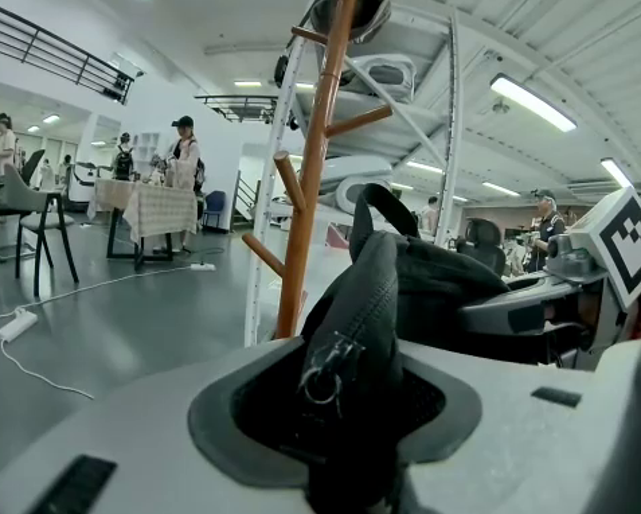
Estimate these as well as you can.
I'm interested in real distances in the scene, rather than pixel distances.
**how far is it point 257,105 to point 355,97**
550.2 centimeters

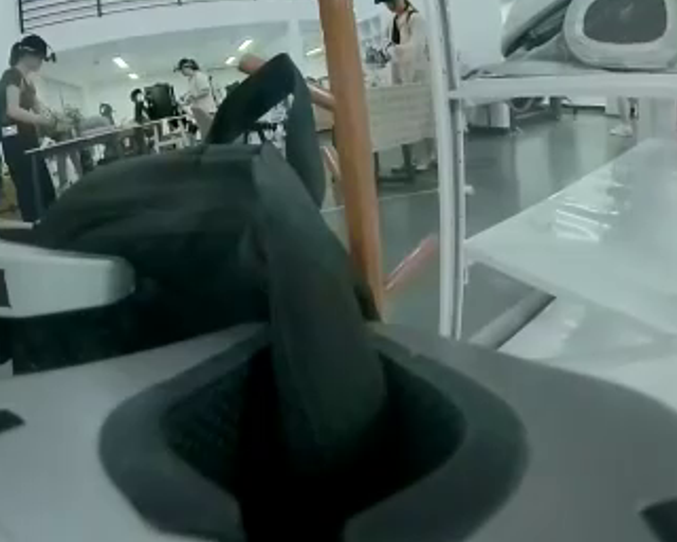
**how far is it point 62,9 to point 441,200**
613.3 centimeters

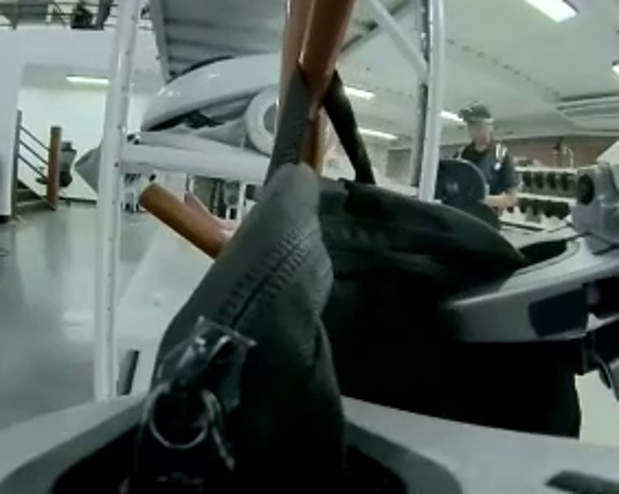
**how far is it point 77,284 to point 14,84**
263.5 centimeters

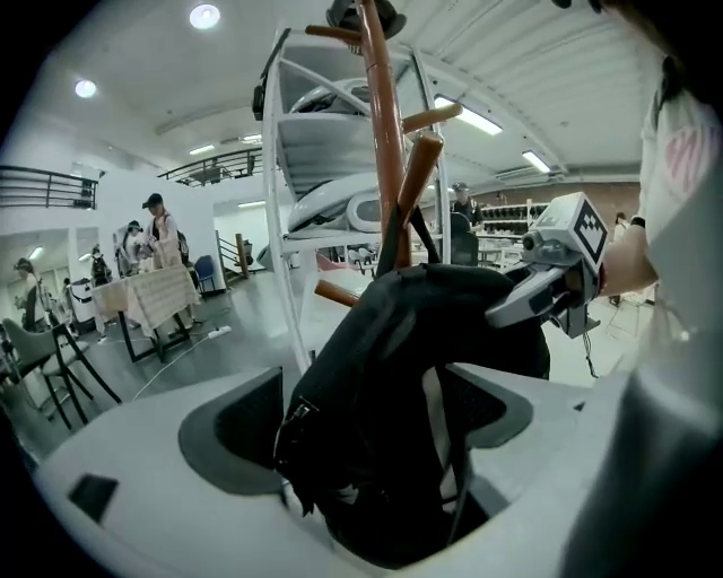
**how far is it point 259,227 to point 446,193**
475.2 centimeters

